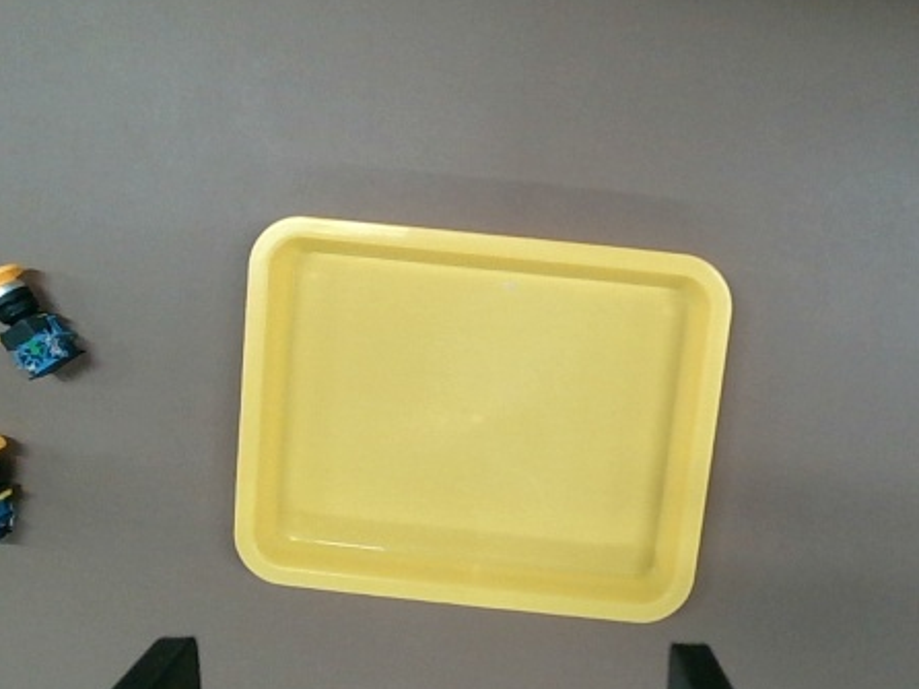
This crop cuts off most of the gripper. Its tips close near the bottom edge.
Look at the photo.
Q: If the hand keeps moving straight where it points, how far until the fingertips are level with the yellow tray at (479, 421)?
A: Estimated 425 millimeters.
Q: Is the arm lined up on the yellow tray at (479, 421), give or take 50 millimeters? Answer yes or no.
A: yes
